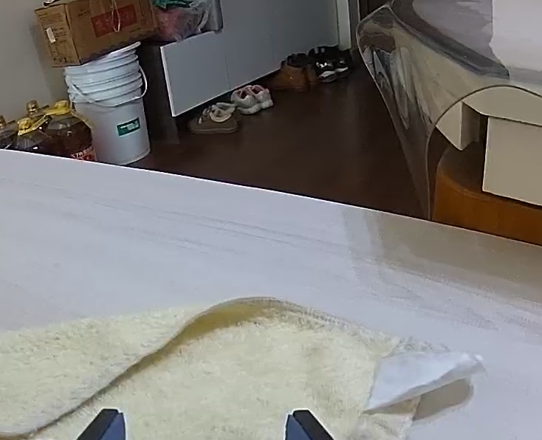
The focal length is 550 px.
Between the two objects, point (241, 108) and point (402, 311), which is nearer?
point (402, 311)

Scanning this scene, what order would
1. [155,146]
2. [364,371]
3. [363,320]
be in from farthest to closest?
[155,146] > [363,320] > [364,371]

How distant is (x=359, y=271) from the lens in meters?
0.27

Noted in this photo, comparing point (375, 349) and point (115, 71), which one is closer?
point (375, 349)

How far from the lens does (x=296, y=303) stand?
24.8 centimetres

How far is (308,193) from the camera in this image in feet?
5.95

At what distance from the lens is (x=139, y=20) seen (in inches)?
81.04

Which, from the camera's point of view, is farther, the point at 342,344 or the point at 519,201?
the point at 519,201

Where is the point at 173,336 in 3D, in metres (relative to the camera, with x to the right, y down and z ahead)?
(-0.041, 0.049, 0.226)

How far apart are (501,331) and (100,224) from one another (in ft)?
0.79

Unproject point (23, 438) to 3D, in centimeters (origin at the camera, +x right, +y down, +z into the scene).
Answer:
(-9.0, 7.9, 17.4)

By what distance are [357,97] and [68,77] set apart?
143.0cm

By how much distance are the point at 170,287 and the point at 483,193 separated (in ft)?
0.57

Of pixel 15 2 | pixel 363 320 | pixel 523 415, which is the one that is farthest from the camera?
pixel 15 2

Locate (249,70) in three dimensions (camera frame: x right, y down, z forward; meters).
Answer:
(-0.091, -0.744, 2.659)

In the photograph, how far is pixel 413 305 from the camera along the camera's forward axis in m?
0.24

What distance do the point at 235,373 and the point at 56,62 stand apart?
2030 mm

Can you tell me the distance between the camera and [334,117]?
2.48 meters

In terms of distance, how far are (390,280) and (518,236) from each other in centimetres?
8.7

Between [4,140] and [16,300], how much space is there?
5.812 feet

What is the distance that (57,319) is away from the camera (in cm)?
24.9

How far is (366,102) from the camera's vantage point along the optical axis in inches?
105.06

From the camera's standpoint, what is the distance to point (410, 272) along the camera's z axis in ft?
0.86
